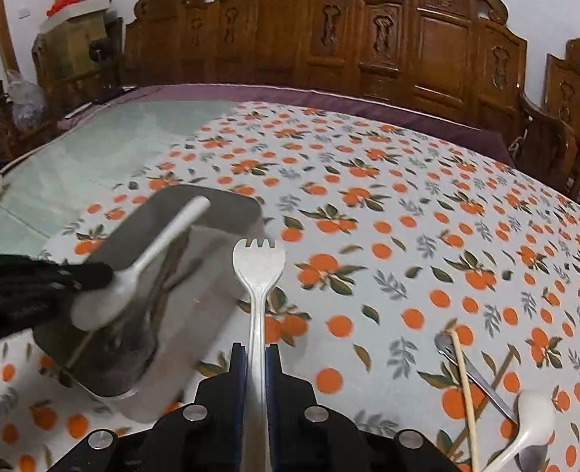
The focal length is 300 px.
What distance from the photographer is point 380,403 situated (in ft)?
0.618

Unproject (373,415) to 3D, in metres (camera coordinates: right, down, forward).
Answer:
(0.063, 0.123, 0.181)

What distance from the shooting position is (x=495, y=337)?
226mm

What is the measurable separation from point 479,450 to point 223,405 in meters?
0.211

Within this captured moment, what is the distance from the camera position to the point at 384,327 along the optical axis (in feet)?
0.778

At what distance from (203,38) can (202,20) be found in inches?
4.34

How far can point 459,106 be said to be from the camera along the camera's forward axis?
0.983 metres

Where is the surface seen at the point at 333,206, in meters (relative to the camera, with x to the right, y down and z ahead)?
(0.052, -0.036, 0.361)

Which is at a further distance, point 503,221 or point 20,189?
point 20,189

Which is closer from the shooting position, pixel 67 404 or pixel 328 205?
pixel 67 404

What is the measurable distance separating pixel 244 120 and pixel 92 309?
492 millimetres

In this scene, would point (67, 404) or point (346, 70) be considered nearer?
point (67, 404)

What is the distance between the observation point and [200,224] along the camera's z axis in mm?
325

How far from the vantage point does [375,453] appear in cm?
6.4

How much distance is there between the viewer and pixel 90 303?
18.7cm

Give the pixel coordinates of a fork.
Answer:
(256,320)

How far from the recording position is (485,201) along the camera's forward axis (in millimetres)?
394

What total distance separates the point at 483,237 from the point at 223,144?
0.422 meters
